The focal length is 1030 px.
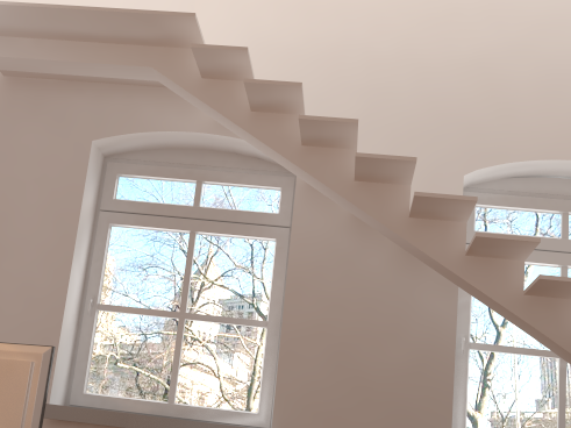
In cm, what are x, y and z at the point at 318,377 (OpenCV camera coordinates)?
(18, 93, 599)

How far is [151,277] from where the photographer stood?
8.33 metres

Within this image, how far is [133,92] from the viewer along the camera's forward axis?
6.48 metres

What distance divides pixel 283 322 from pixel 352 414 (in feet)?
2.11

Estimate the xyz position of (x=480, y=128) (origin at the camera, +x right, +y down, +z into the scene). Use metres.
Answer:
(1.18, -0.52, 6.30)

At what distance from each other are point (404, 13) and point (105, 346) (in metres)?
3.61

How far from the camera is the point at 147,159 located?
6.73m

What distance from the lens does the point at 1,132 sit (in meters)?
6.46

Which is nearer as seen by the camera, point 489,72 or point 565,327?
point 565,327

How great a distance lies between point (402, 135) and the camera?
631 centimetres

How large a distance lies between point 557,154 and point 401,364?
1562mm

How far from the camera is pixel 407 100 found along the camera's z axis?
6.36 m

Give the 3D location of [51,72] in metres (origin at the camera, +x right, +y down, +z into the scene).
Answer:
(-1.39, -0.84, 6.03)

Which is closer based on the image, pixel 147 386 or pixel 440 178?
pixel 440 178

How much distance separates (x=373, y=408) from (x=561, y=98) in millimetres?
2173

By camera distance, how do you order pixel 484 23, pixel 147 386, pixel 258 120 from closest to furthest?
pixel 258 120
pixel 484 23
pixel 147 386

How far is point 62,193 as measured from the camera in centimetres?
634

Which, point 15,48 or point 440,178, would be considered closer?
point 15,48

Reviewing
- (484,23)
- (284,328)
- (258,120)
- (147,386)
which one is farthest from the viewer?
(147,386)

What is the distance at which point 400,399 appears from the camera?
19.5 feet

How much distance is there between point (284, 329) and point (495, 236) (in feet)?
5.16

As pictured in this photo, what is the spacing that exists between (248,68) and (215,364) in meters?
3.28

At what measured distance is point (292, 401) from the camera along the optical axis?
5965mm
